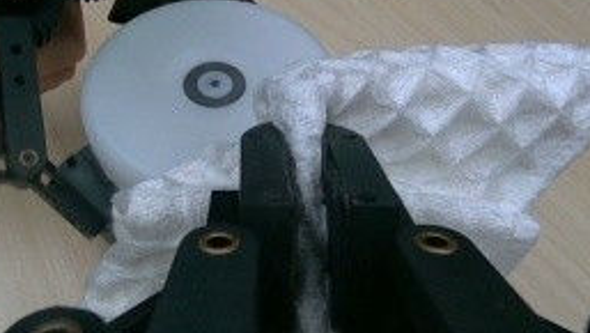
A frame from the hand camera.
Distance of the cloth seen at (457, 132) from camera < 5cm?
nope
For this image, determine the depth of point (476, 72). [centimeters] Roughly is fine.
It's about 11cm away.
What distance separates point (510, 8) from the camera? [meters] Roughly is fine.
Maybe 0.39m.
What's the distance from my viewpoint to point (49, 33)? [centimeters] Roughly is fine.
Roughly 15cm.
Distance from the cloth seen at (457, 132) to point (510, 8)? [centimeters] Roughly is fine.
I'd say 33cm.
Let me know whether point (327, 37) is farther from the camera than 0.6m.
nope
